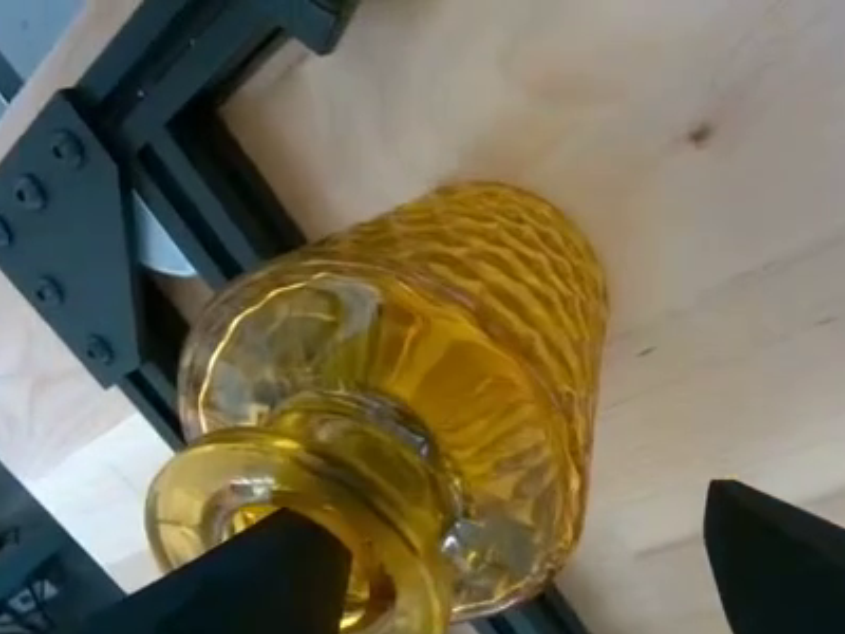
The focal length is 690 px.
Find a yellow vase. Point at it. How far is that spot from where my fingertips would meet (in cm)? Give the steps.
Where the fingertips would meet: at (528, 508), depth ≈ 11.0 cm
Yellow vase: at (389, 360), depth ≈ 10.2 cm
Ahead = object depth - fingertip depth = 10.2 - 11.0 = -0.8 cm
Right of the fingertips ≈ -2.1 cm
Down from the fingertips ≈ -2.3 cm
Straight-line distance = √(ahead² + right² + down²) = √((-0.8)² + (-2.1)² + (-2.3)²) = 3.2 cm
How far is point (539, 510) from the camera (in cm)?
10.7
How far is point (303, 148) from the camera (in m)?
0.172
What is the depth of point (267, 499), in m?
0.091
